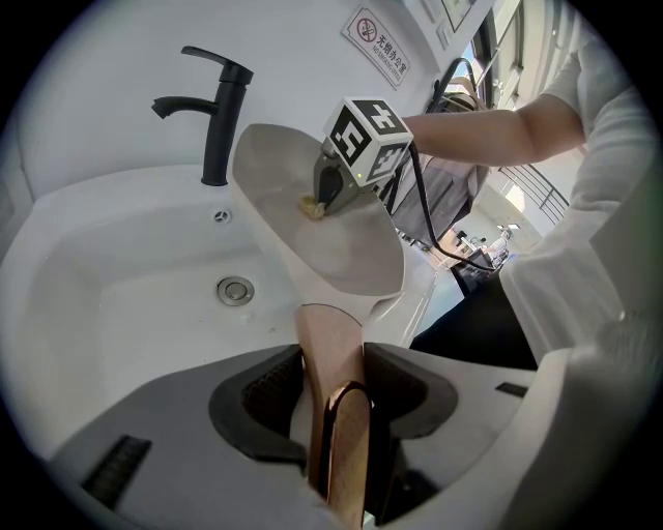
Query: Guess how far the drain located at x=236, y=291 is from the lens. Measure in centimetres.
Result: 22.4 centimetres
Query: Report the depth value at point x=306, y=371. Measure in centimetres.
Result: 6.8 centimetres
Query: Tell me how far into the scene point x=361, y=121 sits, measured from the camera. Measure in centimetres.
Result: 11.9 centimetres
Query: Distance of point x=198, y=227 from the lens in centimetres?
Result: 18.6 centimetres
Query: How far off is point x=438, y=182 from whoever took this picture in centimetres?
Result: 60.1 centimetres
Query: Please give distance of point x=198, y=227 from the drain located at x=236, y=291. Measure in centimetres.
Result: 11.5 centimetres
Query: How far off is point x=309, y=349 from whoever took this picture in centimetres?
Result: 7.1 centimetres
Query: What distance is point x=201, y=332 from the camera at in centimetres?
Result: 16.3 centimetres
